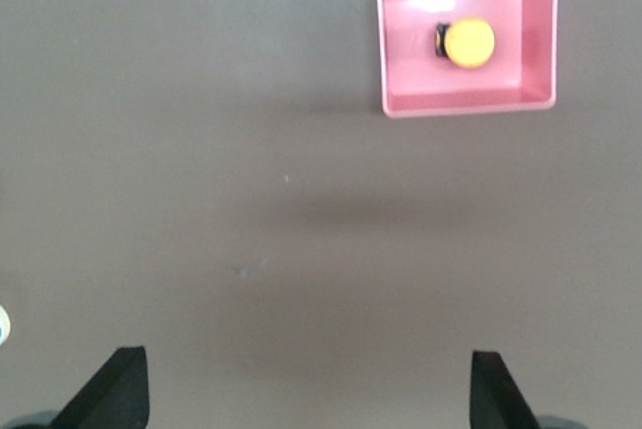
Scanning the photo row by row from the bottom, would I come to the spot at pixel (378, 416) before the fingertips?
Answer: Yes.
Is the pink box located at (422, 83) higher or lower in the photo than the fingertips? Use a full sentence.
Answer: The pink box located at (422, 83) is higher in the photo.
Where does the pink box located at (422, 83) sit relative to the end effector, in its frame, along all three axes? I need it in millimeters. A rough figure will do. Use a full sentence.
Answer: In the tool frame, the pink box located at (422, 83) is offset from the fingertips by 82 millimetres to the right, 94 millimetres up and 376 millimetres forward.
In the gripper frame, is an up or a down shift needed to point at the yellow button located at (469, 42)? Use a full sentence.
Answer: In the gripper frame, pointing straight at the yellow button located at (469, 42) requires the gripper to move up.
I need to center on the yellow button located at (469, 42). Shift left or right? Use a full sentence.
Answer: Aligning the TCP with the yellow button located at (469, 42) requires a shift to the right.
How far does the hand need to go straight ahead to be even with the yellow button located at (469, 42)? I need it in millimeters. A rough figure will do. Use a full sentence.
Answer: The approach-axis offset between the TCP and the yellow button located at (469, 42) is 293 millimetres.
